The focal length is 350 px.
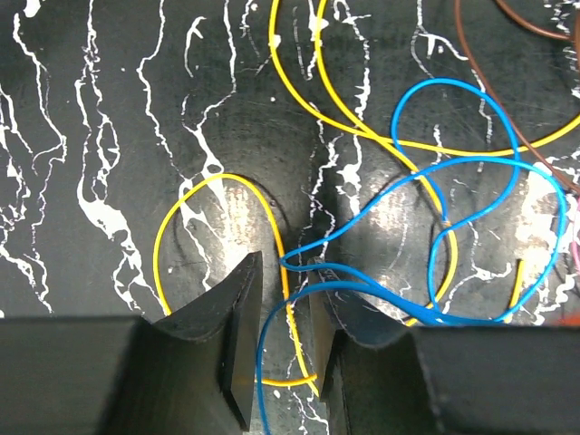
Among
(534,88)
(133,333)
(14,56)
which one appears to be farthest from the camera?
(14,56)

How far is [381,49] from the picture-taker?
0.16 metres

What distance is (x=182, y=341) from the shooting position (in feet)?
0.14

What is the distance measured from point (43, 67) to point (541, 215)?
0.824 feet

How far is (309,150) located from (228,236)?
2.28 inches

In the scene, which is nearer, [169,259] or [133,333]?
[133,333]

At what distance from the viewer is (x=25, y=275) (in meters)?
0.19

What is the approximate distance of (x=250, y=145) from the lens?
6.70 inches

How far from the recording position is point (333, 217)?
17.0 centimetres

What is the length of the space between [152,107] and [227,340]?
14.4 cm

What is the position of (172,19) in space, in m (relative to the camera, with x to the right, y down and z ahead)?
(-0.057, -0.096, 0.167)

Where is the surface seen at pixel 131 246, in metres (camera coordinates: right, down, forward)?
(-0.083, 0.013, 0.182)

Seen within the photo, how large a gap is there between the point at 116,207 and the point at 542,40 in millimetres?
214

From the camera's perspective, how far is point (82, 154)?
0.18 metres

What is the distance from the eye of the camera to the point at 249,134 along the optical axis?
0.17m

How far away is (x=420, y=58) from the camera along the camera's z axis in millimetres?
158
